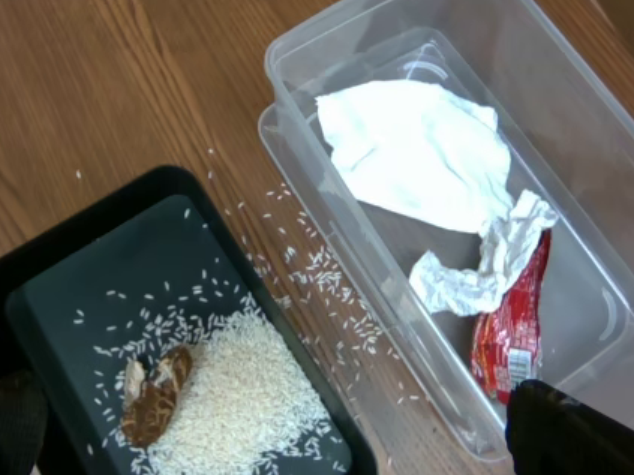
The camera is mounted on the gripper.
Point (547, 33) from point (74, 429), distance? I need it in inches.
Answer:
About 17.4 inches, straight-line.
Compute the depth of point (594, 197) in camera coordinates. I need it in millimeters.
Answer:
Point (594, 197) sits about 404 millimeters away.
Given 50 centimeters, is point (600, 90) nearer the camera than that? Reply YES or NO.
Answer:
YES
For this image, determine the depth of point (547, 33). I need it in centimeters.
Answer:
Looks like 35.0 centimeters.
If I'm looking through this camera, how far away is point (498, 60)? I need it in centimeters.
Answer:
About 40.6 centimeters.
